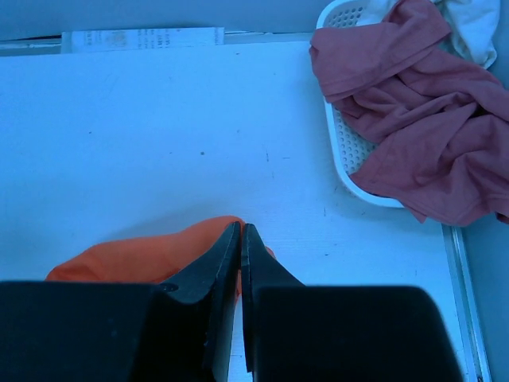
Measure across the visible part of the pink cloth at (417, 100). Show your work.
Physical size ≈ 32.4 cm
Endpoints: (387, 15), (461, 224)
Size in the image = √((461 - 387)² + (224 - 15)²) = 222 px
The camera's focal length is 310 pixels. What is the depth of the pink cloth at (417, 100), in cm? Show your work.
Distance = focal length × physical size / size in the image = 310 × 32.4 / 222 = 45.2 cm
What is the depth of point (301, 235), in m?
0.51
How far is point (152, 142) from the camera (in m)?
0.55
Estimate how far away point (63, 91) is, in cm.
57.5
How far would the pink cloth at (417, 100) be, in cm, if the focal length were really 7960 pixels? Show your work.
Distance = focal length × physical size / size in the image = 7960 × 32.4 / 222 = 1161.7 cm
